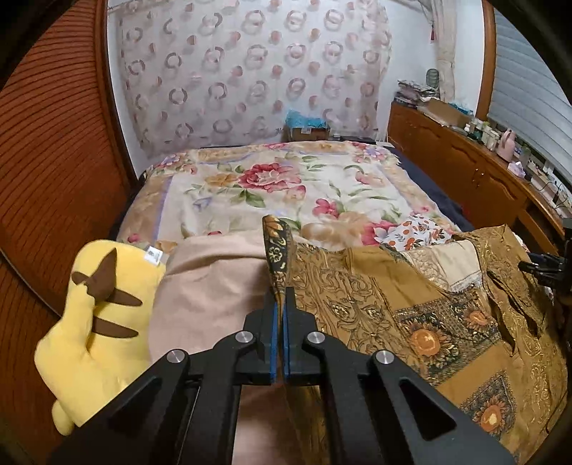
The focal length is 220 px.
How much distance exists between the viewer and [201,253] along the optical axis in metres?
0.178

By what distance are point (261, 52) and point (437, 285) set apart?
1.787 meters

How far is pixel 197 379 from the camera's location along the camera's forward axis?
60 mm

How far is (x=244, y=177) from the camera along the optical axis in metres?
0.876

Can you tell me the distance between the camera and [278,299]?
0.110 m

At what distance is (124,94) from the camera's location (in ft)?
3.697

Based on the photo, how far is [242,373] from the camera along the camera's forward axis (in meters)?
0.064

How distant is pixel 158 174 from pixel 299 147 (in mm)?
717

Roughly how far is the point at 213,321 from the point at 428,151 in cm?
188.8

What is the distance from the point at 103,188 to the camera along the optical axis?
0.630 meters

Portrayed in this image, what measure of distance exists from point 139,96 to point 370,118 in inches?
78.05

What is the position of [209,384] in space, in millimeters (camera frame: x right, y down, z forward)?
(-21, 43, 54)

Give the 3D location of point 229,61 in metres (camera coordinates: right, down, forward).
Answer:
(-0.370, -1.323, 1.203)

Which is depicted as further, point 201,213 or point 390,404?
point 201,213

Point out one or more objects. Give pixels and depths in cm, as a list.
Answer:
- bed (322, 186): 83.5 cm

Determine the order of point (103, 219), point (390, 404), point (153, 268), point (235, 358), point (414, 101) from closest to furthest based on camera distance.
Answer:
point (390, 404), point (235, 358), point (153, 268), point (103, 219), point (414, 101)

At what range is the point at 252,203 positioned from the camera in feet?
2.436

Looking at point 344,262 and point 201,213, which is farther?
point 201,213
